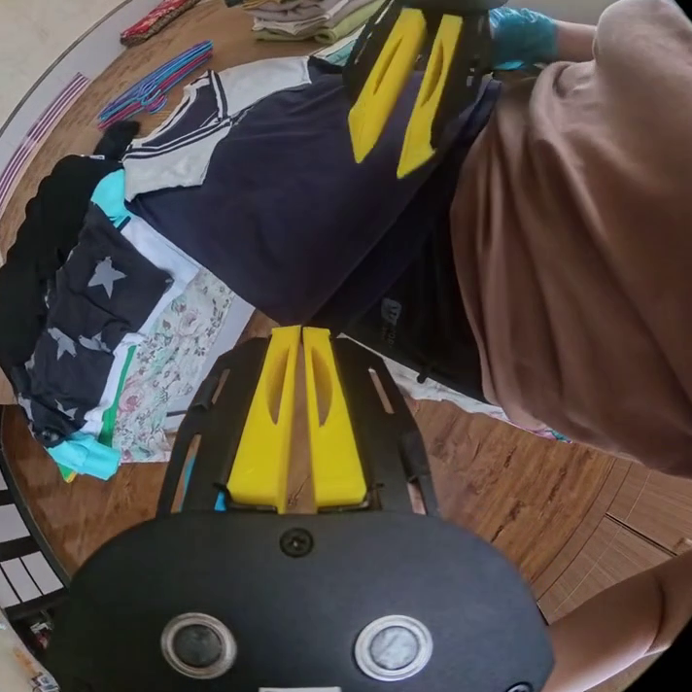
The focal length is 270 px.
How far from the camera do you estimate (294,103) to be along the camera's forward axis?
1.389ft

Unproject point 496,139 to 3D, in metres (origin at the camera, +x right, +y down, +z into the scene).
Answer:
(0.145, -0.182, 0.187)

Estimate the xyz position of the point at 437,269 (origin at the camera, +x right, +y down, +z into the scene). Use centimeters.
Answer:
(9.1, -7.2, 25.4)

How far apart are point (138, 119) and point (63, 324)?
2.543ft

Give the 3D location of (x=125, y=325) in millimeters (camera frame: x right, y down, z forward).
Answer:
(-420, -34, 415)

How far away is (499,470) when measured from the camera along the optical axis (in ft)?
3.01

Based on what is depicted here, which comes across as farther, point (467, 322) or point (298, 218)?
point (298, 218)

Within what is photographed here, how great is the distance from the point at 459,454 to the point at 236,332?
0.94 meters

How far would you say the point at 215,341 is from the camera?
75.6cm

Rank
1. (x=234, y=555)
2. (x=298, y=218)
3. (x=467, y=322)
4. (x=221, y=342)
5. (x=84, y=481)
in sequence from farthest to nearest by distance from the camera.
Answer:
(x=84, y=481), (x=221, y=342), (x=298, y=218), (x=467, y=322), (x=234, y=555)

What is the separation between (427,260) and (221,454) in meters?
0.25

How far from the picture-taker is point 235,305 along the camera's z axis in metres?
0.82

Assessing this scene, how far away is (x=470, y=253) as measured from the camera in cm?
22.4

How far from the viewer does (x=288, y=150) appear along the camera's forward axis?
1.266 ft

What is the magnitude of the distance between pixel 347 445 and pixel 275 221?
365mm

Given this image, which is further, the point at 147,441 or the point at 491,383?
the point at 147,441

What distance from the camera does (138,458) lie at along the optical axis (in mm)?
601

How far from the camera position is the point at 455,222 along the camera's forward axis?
0.24 m

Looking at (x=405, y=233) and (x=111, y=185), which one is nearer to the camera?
(x=405, y=233)

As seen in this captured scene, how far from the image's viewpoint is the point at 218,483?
6.0cm

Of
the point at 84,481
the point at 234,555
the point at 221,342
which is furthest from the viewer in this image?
the point at 84,481

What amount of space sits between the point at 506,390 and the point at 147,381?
2.329ft

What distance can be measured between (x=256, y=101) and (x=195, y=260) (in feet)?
1.31
